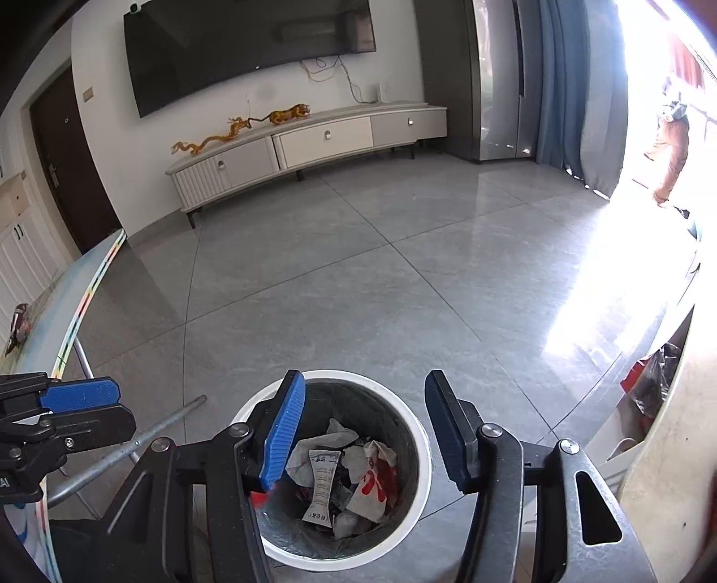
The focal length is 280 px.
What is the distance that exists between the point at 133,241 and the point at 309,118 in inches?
58.08

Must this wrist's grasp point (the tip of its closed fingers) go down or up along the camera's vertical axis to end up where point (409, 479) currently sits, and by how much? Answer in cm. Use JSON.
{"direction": "down", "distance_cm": 15.3}

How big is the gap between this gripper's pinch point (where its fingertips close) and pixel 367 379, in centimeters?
19.6

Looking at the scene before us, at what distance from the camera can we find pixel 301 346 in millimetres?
685

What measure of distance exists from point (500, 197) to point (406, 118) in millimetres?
797

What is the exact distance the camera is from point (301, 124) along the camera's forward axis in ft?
4.126

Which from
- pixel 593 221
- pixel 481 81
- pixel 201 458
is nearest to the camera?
pixel 201 458

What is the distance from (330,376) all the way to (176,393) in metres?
0.576

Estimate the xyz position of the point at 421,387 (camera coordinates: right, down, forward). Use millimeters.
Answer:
(123, 176, 570)

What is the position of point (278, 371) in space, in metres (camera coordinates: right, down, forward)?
(-0.209, 0.159, 0.638)

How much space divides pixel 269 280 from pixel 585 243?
1262mm

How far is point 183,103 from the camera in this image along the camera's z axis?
102.2 cm

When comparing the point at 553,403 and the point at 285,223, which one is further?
the point at 285,223

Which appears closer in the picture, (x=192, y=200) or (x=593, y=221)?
(x=593, y=221)

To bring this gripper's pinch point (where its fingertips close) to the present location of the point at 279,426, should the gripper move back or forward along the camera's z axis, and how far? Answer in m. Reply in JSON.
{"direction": "back", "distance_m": 0.045}

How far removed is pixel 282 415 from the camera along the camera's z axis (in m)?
0.089

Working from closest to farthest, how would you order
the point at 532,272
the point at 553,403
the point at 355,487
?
1. the point at 355,487
2. the point at 553,403
3. the point at 532,272

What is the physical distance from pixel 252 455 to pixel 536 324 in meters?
0.752

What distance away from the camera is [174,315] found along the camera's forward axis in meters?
0.836

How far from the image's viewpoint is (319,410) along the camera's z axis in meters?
0.360

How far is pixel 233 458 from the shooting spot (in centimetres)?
6.4

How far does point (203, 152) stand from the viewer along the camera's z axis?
1.159 metres

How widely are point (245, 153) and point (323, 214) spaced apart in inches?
24.38

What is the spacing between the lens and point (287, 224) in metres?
1.169

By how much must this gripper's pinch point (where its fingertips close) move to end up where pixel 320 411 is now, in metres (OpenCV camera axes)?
(-0.063, 0.110, 0.233)

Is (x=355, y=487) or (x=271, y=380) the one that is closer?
(x=355, y=487)

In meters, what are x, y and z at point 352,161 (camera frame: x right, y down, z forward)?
(-0.082, -0.986, 1.716)
